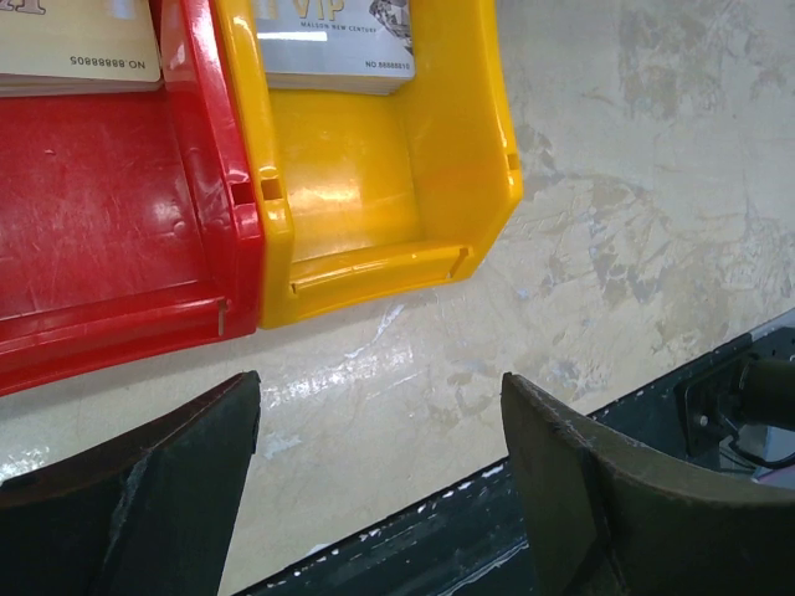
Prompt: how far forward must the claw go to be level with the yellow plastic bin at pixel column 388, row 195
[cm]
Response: 14.7 cm.

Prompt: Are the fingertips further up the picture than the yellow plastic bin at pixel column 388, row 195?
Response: No.

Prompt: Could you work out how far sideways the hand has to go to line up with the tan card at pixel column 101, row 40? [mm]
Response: Left: 107 mm.

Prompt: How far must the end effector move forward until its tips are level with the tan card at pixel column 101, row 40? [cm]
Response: 11.6 cm.

